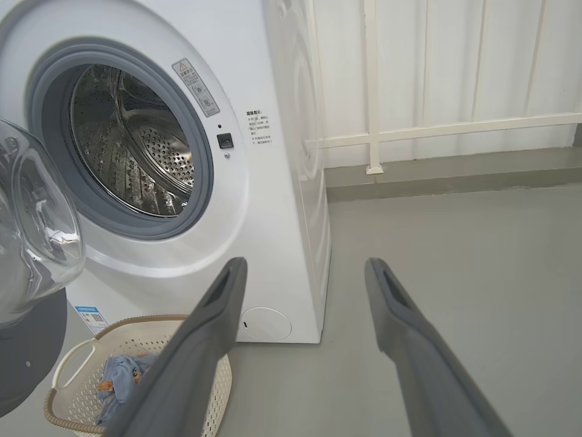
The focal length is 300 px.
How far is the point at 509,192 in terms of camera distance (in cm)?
106.5

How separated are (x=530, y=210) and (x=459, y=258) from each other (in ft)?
1.19

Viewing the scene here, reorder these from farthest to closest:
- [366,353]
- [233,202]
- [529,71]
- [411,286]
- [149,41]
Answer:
1. [529,71]
2. [411,286]
3. [366,353]
4. [233,202]
5. [149,41]

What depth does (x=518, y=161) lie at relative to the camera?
1.12 m

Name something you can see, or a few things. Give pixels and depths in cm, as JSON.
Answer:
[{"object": "basket", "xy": [90, 382], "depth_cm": 54.8}, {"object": "machine", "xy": [272, 200], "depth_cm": 46.0}, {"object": "white railing", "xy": [484, 124], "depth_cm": 109.4}]

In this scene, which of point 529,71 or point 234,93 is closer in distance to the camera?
point 234,93

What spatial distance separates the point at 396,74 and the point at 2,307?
1232 millimetres

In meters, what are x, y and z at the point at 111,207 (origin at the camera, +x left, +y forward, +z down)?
(0.343, 0.579, -0.022)

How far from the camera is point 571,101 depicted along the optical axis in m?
1.03

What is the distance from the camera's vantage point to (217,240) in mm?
538

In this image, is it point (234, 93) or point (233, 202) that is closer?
point (234, 93)

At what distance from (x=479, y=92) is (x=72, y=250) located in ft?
4.26

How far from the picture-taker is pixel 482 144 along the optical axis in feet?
4.01

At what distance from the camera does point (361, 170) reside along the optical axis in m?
1.28

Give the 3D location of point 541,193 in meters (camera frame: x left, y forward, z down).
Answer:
(-0.862, 1.007, -0.084)

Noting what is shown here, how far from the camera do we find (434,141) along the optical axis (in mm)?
1253

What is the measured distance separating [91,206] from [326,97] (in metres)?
0.92

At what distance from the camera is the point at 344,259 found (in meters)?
0.88
